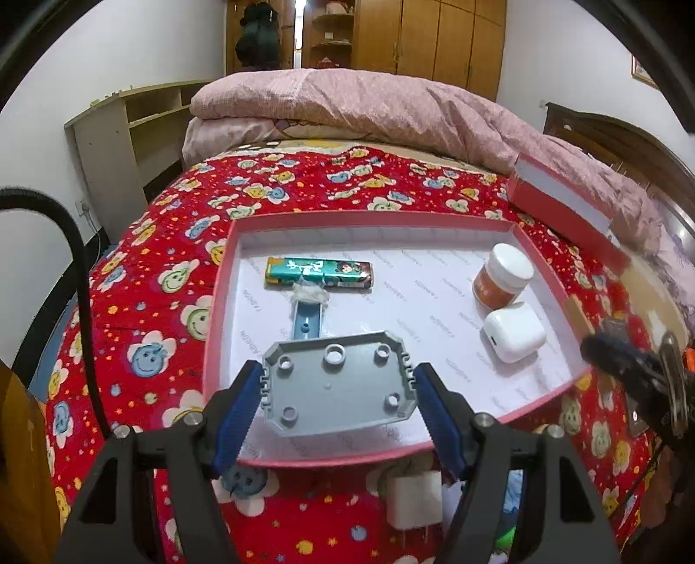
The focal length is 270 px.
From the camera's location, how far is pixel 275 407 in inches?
4.19

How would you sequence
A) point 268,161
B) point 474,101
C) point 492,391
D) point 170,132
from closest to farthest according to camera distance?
1. point 492,391
2. point 268,161
3. point 474,101
4. point 170,132

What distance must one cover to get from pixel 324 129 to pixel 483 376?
643 millimetres

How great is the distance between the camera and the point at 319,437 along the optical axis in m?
0.133

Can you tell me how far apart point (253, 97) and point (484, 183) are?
0.578 meters

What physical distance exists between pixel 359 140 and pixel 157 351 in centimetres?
64.6

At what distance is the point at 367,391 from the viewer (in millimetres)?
111

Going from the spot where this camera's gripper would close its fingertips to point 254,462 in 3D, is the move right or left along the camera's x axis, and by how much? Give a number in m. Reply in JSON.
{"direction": "left", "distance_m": 0.035}

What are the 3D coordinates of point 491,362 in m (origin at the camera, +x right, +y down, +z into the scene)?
(0.113, 0.048, 0.166)

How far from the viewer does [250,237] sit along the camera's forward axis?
0.677ft

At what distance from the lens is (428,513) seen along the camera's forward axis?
9.1 centimetres

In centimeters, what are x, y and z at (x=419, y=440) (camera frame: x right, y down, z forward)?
(4.9, 8.4, 13.3)

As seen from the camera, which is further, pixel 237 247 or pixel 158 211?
pixel 158 211

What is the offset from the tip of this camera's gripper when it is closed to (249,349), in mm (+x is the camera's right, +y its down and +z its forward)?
(-55, -1, 31)

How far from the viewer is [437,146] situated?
1.919 feet

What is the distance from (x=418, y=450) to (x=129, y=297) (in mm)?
235

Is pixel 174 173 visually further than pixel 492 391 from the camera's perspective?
Yes

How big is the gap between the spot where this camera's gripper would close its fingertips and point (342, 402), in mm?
25

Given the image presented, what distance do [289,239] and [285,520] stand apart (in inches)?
7.91

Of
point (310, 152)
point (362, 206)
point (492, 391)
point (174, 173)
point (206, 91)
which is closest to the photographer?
point (492, 391)

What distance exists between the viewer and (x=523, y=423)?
13.8 centimetres

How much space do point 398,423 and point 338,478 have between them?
4.7 centimetres

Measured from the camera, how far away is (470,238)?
0.238 metres

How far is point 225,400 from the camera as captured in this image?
8.4 cm

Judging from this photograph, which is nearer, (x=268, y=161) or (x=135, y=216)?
(x=268, y=161)

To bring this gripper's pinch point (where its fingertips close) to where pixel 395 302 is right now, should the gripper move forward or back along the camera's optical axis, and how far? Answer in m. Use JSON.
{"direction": "forward", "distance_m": 0.063}

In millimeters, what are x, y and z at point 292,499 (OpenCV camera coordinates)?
(-23, 109, 111)
